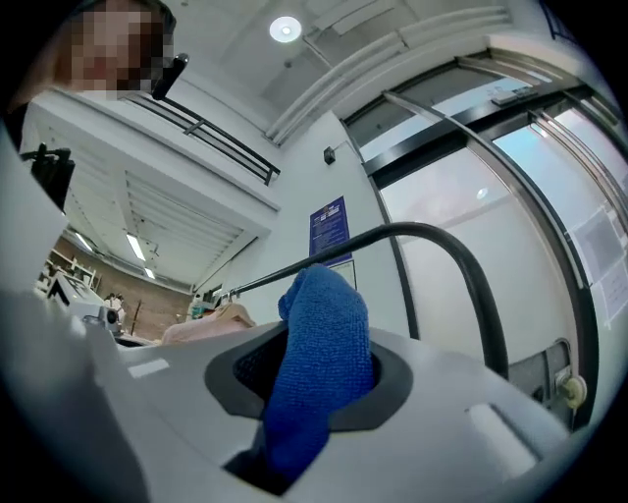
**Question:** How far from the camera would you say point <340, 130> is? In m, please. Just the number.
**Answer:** 1.39

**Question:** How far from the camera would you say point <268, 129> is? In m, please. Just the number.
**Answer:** 2.58

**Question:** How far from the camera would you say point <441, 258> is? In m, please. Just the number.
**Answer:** 0.68

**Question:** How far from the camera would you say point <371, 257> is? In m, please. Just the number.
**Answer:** 0.64

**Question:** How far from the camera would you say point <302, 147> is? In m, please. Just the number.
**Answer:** 2.00

